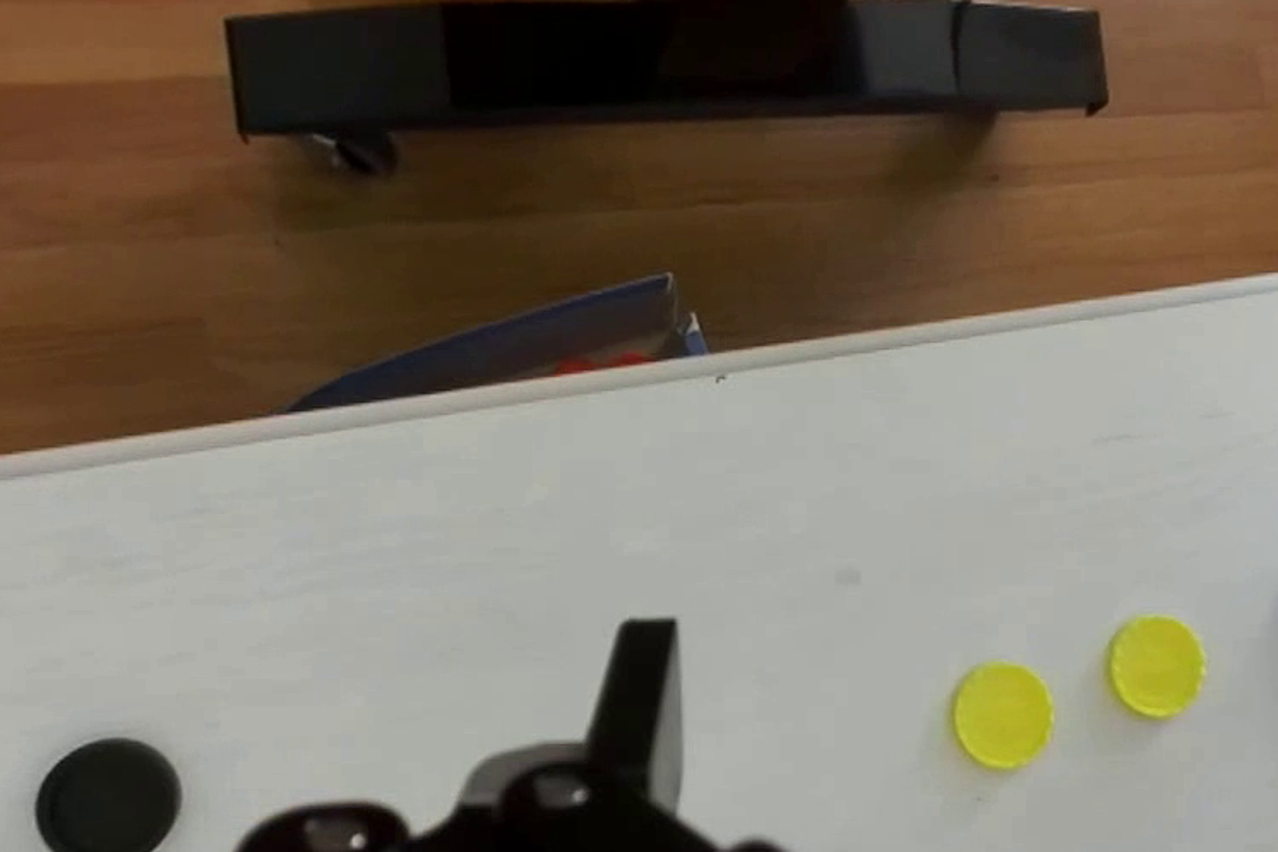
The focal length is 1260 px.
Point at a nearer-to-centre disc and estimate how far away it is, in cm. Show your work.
Position in the image: (1003, 714)
Edges: (1001, 662), (1001, 770)
Span in the image = 770 - 662 = 108 px
Actual span ≈ 3.3 cm
Distance from the camera = focal length * actual span / span in the image = 1260 * 3.3 / 108 = 38.5 cm
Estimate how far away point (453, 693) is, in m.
0.349
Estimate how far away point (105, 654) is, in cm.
32.9
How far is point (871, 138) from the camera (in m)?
1.070
